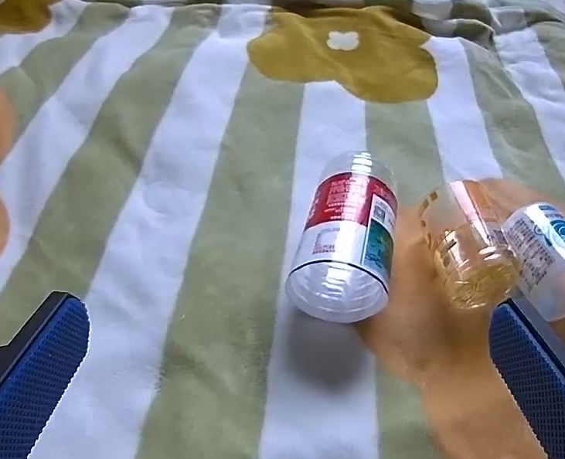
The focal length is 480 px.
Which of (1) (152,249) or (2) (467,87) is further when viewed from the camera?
(2) (467,87)

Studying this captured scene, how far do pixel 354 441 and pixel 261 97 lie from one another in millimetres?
364

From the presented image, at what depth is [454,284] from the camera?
310 mm

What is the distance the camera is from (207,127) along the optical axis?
0.460 metres

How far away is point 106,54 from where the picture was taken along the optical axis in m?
0.524

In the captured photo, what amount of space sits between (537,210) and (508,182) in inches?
4.39

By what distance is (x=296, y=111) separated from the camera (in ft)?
1.596

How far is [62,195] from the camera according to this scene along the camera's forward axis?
39.0cm

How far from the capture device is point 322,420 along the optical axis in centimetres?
26.9

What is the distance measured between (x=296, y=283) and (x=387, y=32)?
43.3 cm

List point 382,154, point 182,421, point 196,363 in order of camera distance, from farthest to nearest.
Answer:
1. point 382,154
2. point 196,363
3. point 182,421

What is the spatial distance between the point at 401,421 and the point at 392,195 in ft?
0.527

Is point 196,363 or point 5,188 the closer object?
point 196,363

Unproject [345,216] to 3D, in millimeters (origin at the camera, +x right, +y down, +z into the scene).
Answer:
(41, -8, 310)

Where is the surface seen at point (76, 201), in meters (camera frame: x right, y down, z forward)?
(-0.180, -0.021, 0.390)

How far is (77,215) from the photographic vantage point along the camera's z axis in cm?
37.9

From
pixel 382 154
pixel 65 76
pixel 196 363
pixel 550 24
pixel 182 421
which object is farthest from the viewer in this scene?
pixel 550 24

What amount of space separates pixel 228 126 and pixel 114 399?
0.290m

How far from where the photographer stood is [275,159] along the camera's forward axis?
17.34 inches

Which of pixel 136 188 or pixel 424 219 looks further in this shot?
pixel 136 188

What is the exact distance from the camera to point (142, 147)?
0.439m

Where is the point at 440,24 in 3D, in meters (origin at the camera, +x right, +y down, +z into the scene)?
(0.225, -0.286, 0.605)

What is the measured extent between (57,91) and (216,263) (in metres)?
0.290
